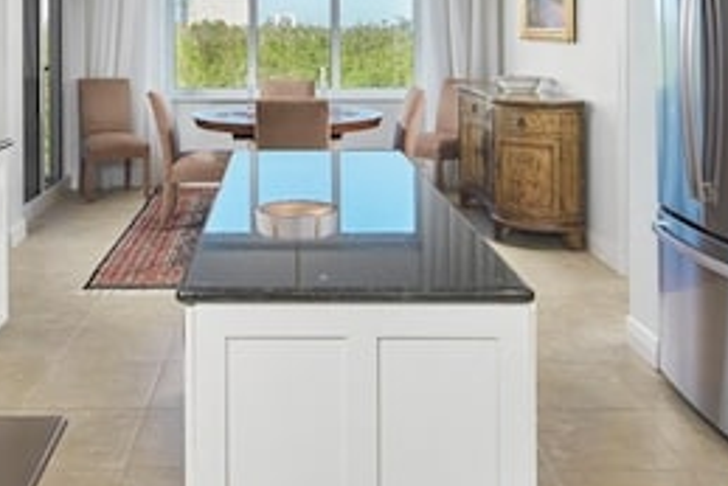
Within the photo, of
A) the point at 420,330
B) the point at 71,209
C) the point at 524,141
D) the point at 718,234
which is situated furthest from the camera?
the point at 71,209

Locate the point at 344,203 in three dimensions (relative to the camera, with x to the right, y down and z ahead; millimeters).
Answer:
(-55, -109, 2750)

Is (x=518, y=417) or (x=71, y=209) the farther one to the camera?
(x=71, y=209)

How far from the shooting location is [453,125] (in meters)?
8.62

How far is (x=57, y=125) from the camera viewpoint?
8.36 m

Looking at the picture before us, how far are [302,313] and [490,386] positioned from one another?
363mm

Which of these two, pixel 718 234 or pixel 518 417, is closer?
pixel 518 417

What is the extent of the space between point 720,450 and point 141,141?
6031mm

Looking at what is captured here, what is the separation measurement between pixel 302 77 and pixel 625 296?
180 inches

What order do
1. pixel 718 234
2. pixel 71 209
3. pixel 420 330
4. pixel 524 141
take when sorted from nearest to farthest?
pixel 420 330
pixel 718 234
pixel 524 141
pixel 71 209

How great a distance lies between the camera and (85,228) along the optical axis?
721 centimetres

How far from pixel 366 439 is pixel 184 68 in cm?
767

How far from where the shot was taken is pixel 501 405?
1877 mm

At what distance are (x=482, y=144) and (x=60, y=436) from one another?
4.60 metres

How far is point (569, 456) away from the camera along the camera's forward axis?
338cm

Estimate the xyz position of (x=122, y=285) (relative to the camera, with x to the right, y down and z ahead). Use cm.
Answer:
(-132, 22, 556)

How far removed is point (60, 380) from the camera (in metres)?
4.06

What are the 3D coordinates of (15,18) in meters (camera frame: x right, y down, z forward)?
(-2.20, -1.42, 6.29)

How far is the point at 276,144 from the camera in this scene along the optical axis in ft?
20.6

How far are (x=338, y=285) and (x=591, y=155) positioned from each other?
4.98m

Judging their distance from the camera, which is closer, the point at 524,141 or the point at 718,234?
the point at 718,234

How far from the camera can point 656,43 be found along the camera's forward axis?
4.05m

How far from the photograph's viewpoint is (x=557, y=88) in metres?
7.22
